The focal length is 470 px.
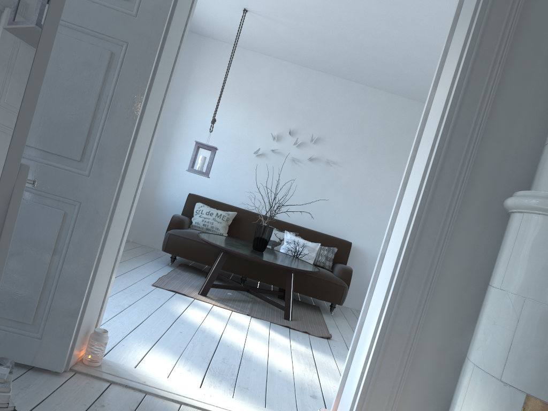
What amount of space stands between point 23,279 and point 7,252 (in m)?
0.68

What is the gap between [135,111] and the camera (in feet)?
6.77

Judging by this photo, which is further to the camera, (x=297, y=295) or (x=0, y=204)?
(x=297, y=295)

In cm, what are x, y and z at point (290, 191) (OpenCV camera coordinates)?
(21, -30, 613)

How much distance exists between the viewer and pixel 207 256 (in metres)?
5.16

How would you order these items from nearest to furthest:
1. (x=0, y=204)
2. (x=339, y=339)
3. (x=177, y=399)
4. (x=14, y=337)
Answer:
1. (x=0, y=204)
2. (x=14, y=337)
3. (x=177, y=399)
4. (x=339, y=339)

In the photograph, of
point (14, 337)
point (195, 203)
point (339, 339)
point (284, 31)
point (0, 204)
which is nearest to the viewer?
point (0, 204)

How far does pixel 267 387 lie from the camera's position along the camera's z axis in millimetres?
2689

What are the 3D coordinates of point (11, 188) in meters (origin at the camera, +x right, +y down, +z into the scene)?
(-0.81, -0.08, 1.46)

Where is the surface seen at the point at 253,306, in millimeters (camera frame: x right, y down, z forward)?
(-198, 890, 4558)

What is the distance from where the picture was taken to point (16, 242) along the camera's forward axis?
2029 mm

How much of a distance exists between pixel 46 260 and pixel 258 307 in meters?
2.77

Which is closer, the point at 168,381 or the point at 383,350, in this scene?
the point at 383,350

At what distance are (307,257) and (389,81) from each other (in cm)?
232

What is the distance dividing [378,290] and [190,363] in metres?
1.17

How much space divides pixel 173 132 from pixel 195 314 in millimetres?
3108

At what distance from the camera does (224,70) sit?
6110 mm

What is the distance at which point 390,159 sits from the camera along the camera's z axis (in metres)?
6.12

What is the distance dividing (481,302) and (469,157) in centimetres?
66

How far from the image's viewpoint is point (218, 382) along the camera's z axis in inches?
100

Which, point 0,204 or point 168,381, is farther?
point 168,381

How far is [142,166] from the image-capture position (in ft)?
7.73

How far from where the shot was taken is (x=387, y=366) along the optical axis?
2120 mm
